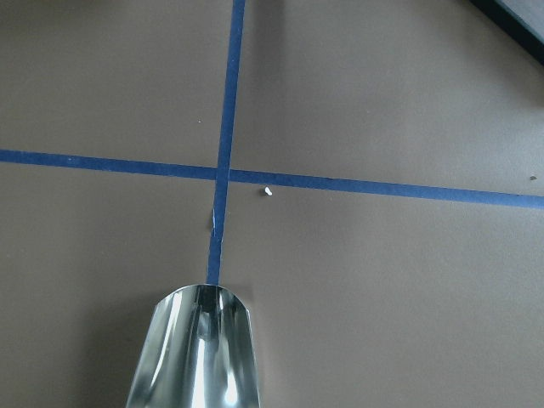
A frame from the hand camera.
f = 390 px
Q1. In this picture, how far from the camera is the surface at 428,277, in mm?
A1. 326 millimetres

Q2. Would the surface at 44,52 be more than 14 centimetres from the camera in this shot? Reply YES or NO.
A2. YES

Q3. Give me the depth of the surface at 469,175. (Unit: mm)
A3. 331 millimetres

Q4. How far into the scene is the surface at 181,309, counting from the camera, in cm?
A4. 30.3 centimetres

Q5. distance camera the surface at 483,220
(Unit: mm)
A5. 330 millimetres

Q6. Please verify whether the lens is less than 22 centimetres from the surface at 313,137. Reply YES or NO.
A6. NO

